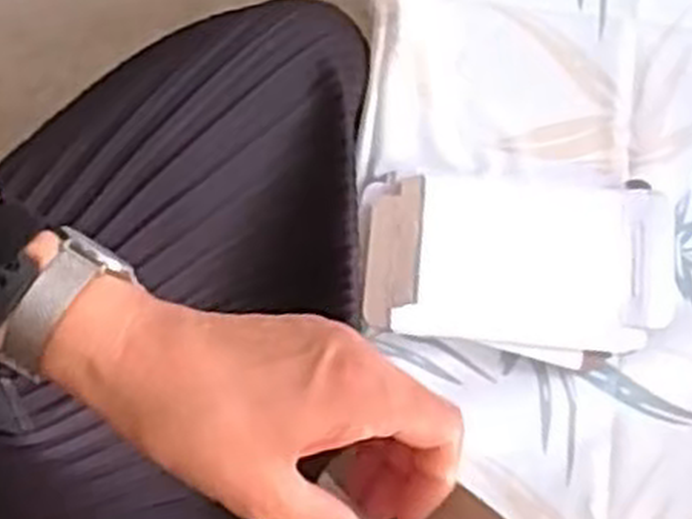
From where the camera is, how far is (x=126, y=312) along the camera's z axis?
1.186 feet

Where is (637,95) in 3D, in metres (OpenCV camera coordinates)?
(0.196, -0.110, 0.709)

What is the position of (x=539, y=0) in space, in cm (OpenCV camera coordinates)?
(13.3, -17.8, 72.0)

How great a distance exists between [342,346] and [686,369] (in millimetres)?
353

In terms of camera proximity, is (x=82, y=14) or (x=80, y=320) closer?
(x=80, y=320)

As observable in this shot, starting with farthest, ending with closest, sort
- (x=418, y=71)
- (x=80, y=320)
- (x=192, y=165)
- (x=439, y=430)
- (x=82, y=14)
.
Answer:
1. (x=82, y=14)
2. (x=418, y=71)
3. (x=192, y=165)
4. (x=439, y=430)
5. (x=80, y=320)

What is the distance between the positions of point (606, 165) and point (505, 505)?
23.2 centimetres

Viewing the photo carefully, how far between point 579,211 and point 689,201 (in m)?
0.08

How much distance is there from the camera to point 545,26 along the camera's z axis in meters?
0.72

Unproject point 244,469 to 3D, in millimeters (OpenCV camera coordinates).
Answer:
(-35, 73, 362)

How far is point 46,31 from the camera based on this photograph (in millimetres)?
1231

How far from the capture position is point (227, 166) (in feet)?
2.05

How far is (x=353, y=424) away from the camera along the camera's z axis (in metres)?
0.37

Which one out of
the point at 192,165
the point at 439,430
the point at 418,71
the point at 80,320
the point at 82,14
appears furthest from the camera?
the point at 82,14

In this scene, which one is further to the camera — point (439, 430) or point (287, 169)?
point (287, 169)

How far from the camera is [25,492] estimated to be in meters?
0.51

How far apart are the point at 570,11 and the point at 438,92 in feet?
0.37

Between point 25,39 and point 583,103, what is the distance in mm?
770

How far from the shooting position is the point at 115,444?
598 millimetres

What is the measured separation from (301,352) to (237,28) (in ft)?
1.17

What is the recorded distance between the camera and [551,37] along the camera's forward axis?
715 mm

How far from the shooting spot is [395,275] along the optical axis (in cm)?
64.6
